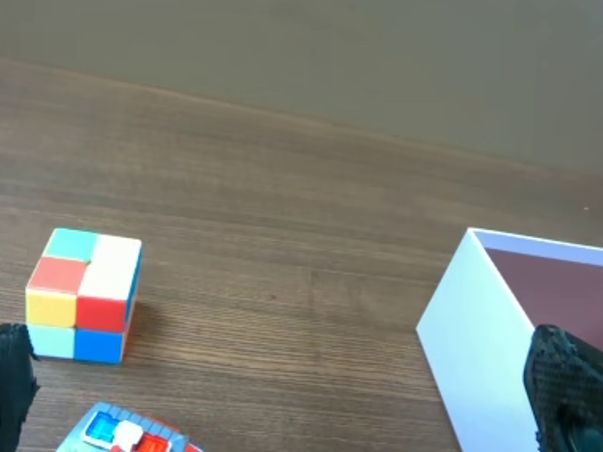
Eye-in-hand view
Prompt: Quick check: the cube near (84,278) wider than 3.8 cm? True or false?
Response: true

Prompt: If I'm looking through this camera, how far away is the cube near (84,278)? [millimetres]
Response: roughly 262 mm

